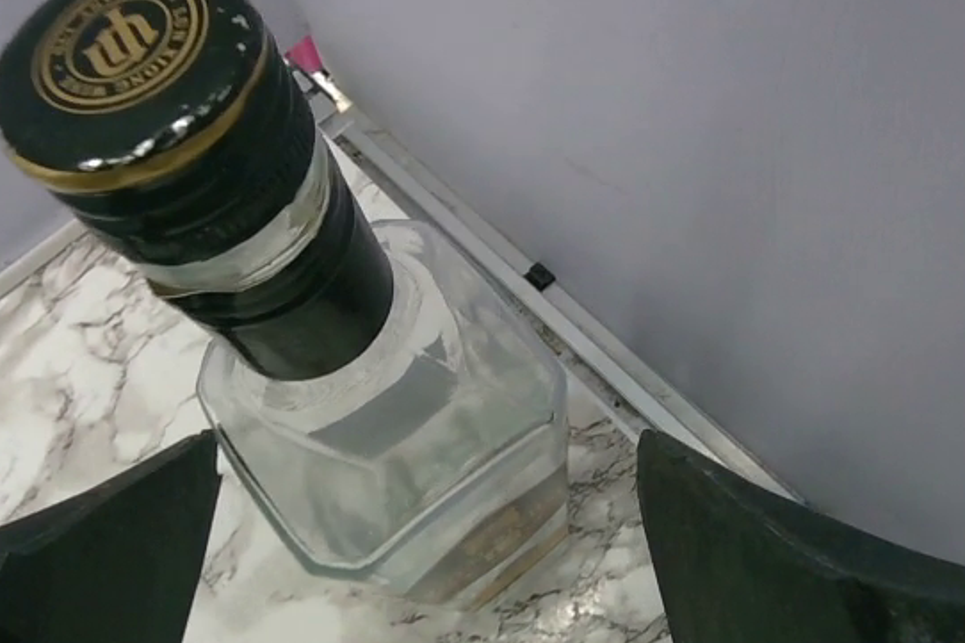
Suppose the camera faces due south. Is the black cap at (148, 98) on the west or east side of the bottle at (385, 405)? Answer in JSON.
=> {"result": "east"}
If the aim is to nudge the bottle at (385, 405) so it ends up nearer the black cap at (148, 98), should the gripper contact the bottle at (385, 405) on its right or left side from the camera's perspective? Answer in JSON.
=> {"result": "right"}
